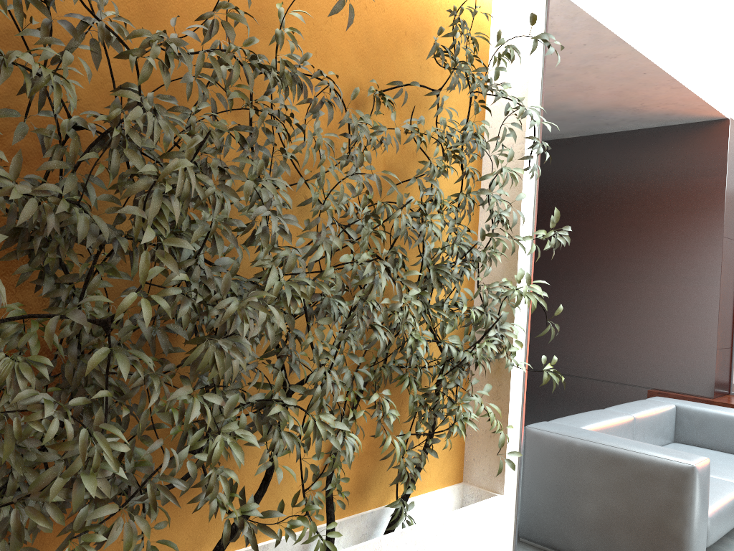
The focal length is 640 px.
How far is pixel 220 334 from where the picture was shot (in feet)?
5.47

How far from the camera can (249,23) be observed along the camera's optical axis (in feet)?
7.52

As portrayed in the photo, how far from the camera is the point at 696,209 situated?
558 centimetres

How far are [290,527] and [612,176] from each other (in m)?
5.07

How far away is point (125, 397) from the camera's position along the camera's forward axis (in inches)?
61.9

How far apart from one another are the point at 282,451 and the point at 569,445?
1920 mm

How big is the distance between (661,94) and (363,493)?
12.8ft

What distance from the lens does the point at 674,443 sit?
4600mm

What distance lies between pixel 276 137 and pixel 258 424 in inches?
42.3

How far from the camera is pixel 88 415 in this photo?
5.78 ft

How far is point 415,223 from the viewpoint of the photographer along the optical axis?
8.51 feet

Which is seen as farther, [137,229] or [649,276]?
[649,276]

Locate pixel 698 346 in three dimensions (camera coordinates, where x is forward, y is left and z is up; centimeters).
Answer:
(551, -287, -61)

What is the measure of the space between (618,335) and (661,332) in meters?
0.39

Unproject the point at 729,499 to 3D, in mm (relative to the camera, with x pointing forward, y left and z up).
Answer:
(3388, -1931, -1194)

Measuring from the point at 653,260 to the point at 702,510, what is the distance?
127 inches

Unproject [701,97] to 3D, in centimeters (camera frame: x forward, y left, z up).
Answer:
(494, -260, 138)

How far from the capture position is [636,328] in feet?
19.3

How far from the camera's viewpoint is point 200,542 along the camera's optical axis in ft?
7.32

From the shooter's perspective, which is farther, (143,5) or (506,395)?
(506,395)

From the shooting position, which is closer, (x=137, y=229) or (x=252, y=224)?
(x=137, y=229)

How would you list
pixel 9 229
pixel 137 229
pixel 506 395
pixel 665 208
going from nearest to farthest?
1. pixel 9 229
2. pixel 137 229
3. pixel 506 395
4. pixel 665 208

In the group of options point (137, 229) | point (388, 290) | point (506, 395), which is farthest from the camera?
point (506, 395)
